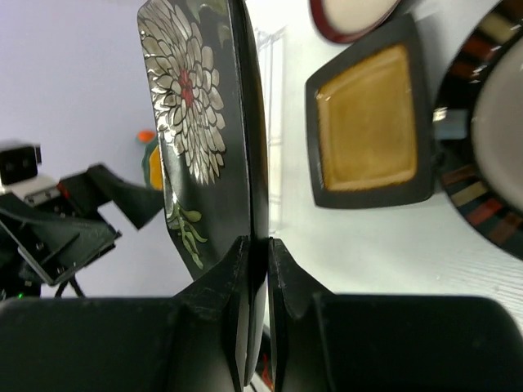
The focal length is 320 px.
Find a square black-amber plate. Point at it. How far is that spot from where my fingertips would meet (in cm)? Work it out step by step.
Where the fingertips would meet: at (258, 239), depth: about 14.9 cm
Square black-amber plate: at (400, 32), depth: about 33.0 cm
Ahead = object depth - fingertip depth = 33.0 - 14.9 = 18.1 cm
Right of the fingertips: about 14.7 cm
Down from the fingertips: about -18.9 cm
Distance = sqrt(ahead^2 + right^2 + down^2) = sqrt(18.1^2 + 14.7^2 + (-18.9)^2) = 30.0 cm
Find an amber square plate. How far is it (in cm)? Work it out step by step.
Pixel: (369, 112)
Opposite edges: (361, 38), (375, 206)
Apparent span = sqrt((375 - 361)^2 + (206 - 38)^2) = 169 px
True span: about 19.9 cm
Distance from the camera = focal length * true span / apparent span = 320 * 19.9 / 169 = 37.7 cm
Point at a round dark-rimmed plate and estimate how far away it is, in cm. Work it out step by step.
Pixel: (480, 98)
Opposite edges: (478, 24), (478, 231)
Apparent span = 231 - 24 = 207 px
True span: about 17.1 cm
Distance from the camera = focal length * true span / apparent span = 320 * 17.1 / 207 = 26.4 cm
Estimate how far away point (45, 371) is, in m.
0.029
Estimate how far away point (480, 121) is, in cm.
27.5
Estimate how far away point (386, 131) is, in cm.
37.1
